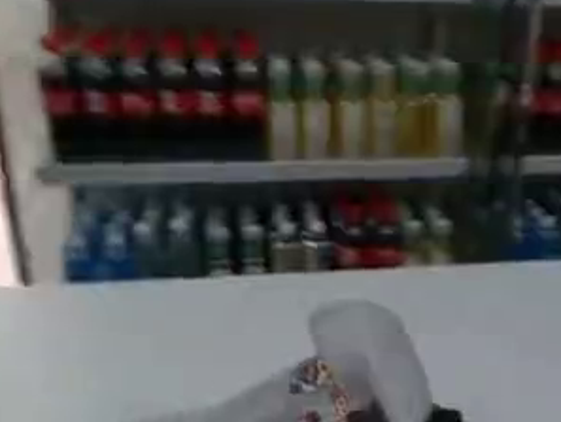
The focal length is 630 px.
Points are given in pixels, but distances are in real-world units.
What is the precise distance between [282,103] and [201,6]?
0.393 metres

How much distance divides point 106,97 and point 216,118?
0.209m

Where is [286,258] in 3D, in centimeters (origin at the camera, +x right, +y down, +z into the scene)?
(1.6, 10.5, 138.0)

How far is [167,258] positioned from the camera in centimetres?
136.3

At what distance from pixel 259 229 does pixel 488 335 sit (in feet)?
3.066

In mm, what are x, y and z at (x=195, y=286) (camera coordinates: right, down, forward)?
(-76, 70, 585)

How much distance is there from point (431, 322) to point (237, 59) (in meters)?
0.916

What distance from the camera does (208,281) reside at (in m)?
0.593

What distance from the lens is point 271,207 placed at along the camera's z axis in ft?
5.004

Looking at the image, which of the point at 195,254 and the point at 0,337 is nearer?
the point at 0,337

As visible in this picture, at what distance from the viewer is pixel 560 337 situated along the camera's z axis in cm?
47.0

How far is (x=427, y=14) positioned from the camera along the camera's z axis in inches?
63.87

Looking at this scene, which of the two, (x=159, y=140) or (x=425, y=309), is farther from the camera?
(x=159, y=140)

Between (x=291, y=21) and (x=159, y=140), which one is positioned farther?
(x=291, y=21)

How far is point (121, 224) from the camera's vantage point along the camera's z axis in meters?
1.415

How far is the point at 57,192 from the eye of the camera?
5.229ft

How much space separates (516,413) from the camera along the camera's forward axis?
379 millimetres
